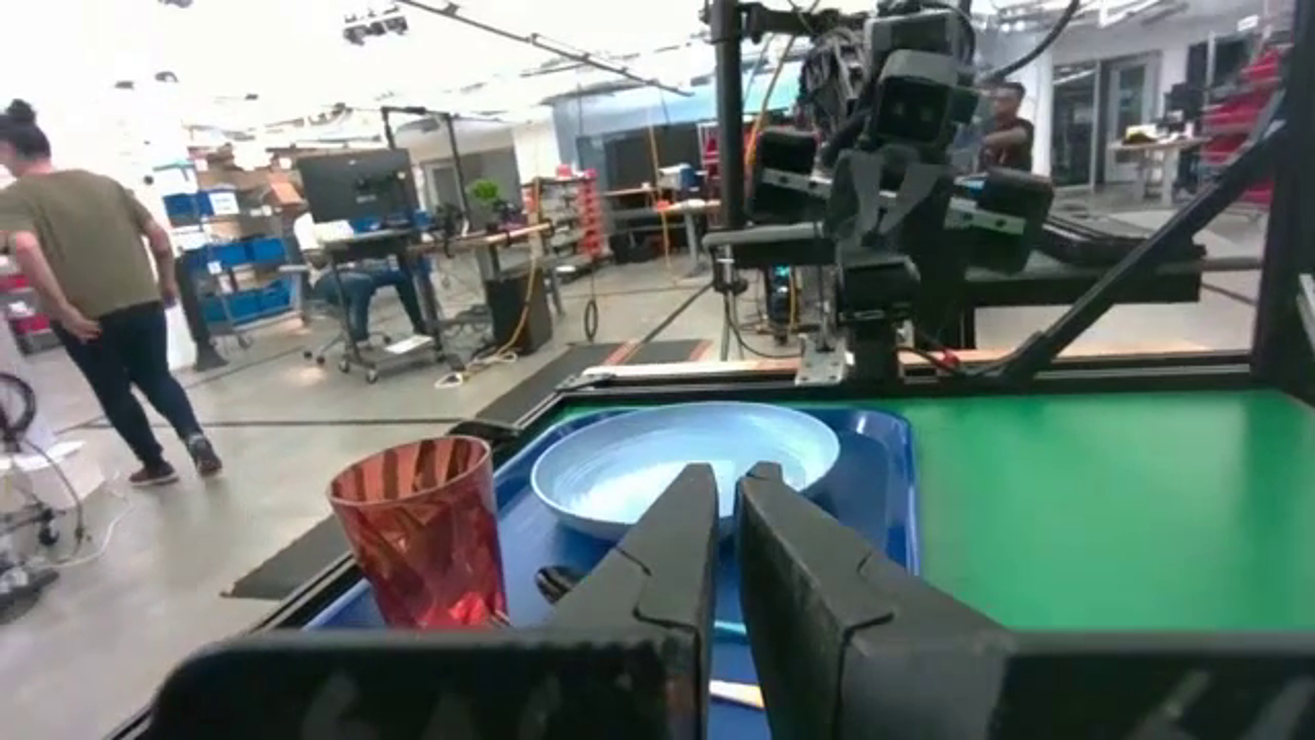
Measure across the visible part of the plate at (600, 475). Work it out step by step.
Actual size ≈ 24.4 cm
Edges: (531, 478), (834, 461)
Apparent size = √((834 − 531)² + (478 − 461)²) = 303 px
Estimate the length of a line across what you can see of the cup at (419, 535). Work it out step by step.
Actual size ≈ 7.8 cm
Edges: (350, 542), (495, 528)
Apparent size = √((495 − 350)² + (542 − 528)²) = 146 px
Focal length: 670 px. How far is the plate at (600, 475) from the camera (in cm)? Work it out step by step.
Depth = focal length × actual size / apparent size = 670 × 24.4 / 303 = 54.0 cm
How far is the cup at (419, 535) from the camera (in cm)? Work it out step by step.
Depth = focal length × actual size / apparent size = 670 × 7.8 / 146 = 35.8 cm
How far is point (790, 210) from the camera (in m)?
0.475
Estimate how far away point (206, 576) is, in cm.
228.7
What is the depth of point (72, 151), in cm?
434.0
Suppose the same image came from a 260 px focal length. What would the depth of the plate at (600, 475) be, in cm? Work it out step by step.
Depth = focal length × actual size / apparent size = 260 × 24.4 / 303 = 20.9 cm
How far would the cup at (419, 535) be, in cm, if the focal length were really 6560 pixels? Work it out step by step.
Depth = focal length × actual size / apparent size = 6560 × 7.8 / 146 = 350.5 cm
